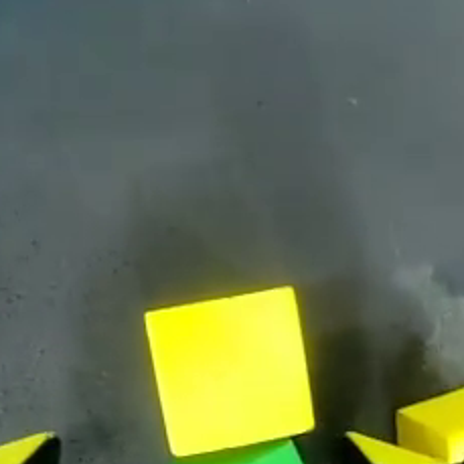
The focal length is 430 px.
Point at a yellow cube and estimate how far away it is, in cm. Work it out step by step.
Location: (229, 353)
Endpoints: (156, 385), (304, 359)
Size in the image = √((304 - 156)² + (385 - 359)²) = 150 px
Real size ≈ 2.8 cm
Depth = focal length · real size / size in the image = 430 · 2.8 / 150 = 8.0 cm
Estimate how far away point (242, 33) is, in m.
0.110
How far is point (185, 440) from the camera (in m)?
0.079
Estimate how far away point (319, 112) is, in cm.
10.9
